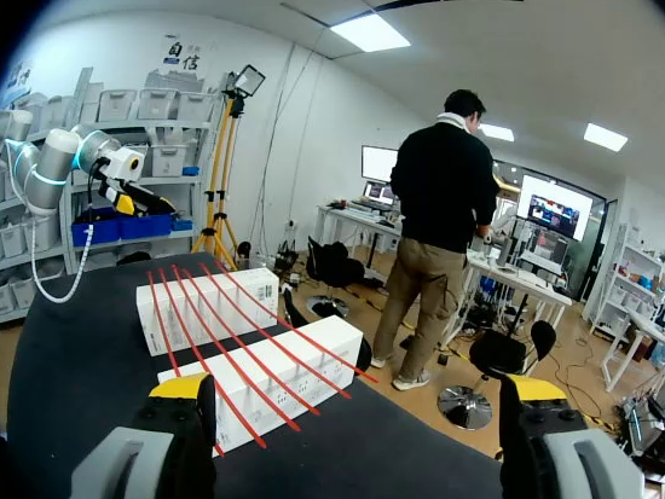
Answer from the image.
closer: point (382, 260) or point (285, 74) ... Point (285, 74).
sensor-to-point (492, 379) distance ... 1.4 m.
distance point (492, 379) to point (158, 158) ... 2.9 m.
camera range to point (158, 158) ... 1.4 m.
